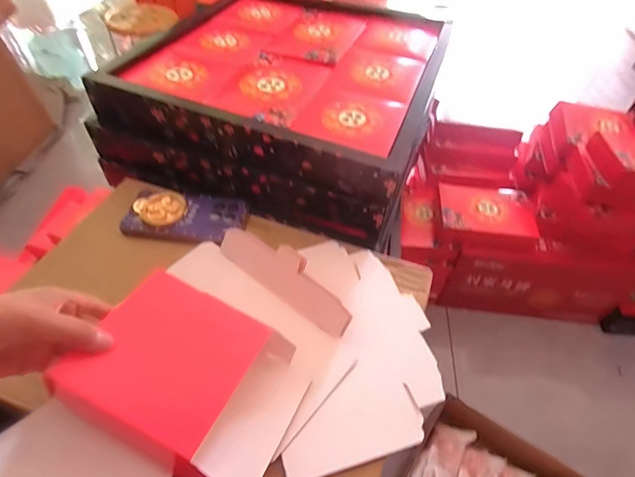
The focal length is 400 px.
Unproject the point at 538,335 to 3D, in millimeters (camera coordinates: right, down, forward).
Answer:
(539, 236, 940)

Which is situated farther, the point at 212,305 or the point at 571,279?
the point at 571,279

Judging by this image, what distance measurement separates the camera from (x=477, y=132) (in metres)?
0.906

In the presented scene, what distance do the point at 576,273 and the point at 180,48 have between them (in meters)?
0.867

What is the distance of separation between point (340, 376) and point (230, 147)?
31.1 cm

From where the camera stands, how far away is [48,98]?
1357 mm

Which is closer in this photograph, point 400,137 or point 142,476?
point 142,476

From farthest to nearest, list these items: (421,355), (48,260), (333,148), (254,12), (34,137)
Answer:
(34,137) > (254,12) > (48,260) > (333,148) > (421,355)

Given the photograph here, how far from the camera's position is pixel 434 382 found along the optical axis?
1.251 feet

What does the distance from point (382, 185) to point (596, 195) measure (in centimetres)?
49.5

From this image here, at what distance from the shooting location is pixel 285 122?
1.694 ft

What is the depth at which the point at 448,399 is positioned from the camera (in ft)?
2.315

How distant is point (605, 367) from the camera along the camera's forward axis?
886 mm

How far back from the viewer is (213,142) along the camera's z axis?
0.518m

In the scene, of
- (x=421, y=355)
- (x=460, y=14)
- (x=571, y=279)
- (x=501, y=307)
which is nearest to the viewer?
(x=421, y=355)

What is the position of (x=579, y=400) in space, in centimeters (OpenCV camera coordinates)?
(62.0, 38.2, 90.0)

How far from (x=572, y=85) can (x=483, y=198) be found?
1.658 meters

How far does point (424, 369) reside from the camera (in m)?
0.391

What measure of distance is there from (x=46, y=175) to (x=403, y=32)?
1102 millimetres

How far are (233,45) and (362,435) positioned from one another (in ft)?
1.973

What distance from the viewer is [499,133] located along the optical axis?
90.0 cm

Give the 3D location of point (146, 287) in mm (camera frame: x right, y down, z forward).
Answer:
(-154, 45, 364)
